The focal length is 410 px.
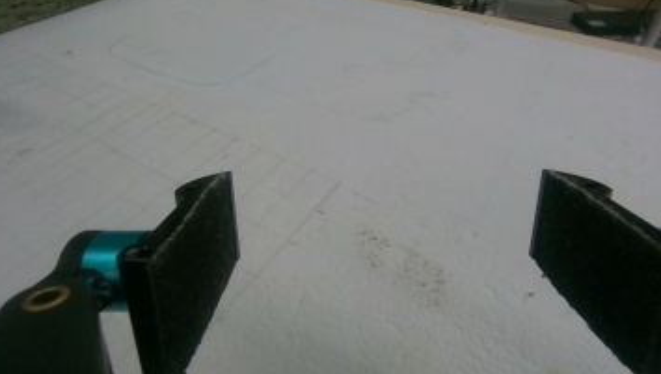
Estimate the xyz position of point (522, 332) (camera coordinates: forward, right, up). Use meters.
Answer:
(0.161, 0.077, -0.058)

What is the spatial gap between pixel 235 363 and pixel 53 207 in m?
0.141

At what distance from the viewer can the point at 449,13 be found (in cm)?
40.3

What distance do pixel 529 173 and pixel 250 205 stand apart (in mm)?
158

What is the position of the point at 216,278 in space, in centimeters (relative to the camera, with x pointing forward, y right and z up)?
(8.9, -2.5, -2.0)

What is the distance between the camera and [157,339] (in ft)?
0.214

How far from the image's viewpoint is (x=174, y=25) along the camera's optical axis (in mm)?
396

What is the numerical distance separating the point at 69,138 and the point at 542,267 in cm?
28.2

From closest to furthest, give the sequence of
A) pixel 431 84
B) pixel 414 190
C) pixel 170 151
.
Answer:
pixel 414 190 → pixel 170 151 → pixel 431 84

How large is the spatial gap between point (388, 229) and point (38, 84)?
29.9cm

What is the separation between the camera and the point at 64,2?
1.391 feet

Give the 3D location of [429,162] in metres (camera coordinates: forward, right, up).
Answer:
(0.236, 0.058, 0.014)

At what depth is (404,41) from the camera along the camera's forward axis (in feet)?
1.167

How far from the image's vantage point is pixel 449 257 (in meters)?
0.188

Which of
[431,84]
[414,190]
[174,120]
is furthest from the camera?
[431,84]

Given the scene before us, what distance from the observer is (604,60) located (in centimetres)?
32.2

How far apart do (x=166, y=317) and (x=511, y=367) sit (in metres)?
0.135

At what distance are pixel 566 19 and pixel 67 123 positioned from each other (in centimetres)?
239.1

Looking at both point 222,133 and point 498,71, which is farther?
point 498,71

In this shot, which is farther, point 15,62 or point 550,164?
point 15,62

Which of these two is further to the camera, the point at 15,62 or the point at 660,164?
the point at 15,62

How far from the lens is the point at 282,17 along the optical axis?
0.402 m

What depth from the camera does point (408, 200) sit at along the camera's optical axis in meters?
0.215
